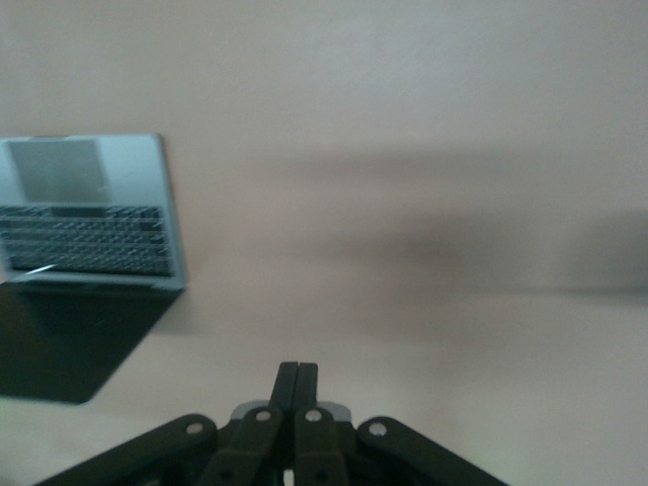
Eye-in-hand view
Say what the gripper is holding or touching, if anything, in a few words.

Nothing; the gripper is empty.

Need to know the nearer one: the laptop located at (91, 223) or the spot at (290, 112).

the spot at (290, 112)

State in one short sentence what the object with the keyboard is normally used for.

It is a laptop, used for computing tasks such as typing, browsing and running programs.

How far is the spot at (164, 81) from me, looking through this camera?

457 millimeters

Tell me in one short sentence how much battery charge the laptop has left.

I can't tell the laptop's battery level from this photo.

